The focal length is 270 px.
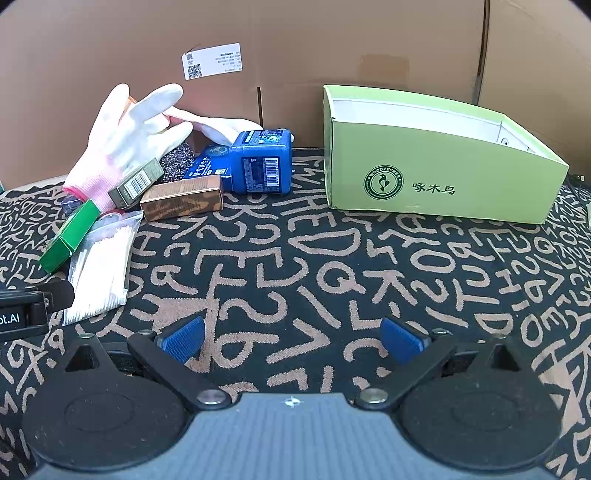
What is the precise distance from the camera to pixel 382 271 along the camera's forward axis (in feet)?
0.639

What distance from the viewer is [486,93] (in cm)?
30.5

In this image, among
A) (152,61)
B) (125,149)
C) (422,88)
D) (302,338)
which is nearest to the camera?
(302,338)

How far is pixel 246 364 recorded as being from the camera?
0.144m

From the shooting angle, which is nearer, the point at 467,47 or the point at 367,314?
the point at 367,314

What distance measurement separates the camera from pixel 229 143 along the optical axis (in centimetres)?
30.1

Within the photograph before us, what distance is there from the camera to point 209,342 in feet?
0.506

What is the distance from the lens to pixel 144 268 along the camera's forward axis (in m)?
0.199

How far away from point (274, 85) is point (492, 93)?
352 millimetres

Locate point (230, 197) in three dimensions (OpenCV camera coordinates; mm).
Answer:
(-63, -52, 273)

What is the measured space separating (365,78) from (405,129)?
18.3cm

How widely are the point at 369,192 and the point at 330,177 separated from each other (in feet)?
0.126

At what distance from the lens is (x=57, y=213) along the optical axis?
10.48 inches

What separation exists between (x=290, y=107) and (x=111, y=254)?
290mm

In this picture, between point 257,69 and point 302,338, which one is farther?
point 257,69

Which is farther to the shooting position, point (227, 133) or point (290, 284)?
point (227, 133)

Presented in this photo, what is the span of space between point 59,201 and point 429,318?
0.464m

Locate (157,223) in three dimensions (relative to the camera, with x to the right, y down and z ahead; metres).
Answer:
(-0.129, -0.023, 0.242)

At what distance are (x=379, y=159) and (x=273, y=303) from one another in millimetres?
143

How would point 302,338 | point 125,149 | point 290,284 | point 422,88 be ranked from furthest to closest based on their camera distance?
1. point 422,88
2. point 125,149
3. point 290,284
4. point 302,338

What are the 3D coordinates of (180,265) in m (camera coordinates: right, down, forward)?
(-0.087, 0.013, 0.202)

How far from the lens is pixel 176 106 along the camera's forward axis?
12.91 inches

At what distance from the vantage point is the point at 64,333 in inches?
5.70
